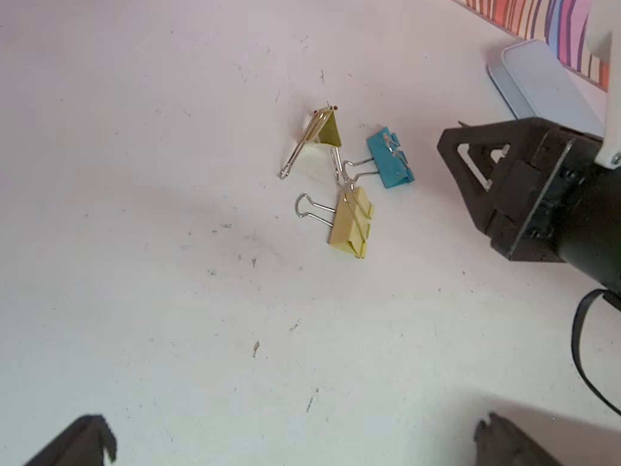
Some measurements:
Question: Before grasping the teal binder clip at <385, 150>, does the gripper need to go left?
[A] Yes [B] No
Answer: [B]

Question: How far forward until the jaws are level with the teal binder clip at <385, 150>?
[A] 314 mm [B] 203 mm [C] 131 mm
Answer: [A]

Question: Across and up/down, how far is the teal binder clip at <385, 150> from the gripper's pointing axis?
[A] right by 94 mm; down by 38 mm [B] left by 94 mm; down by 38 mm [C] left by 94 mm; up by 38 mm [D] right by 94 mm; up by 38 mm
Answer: [A]

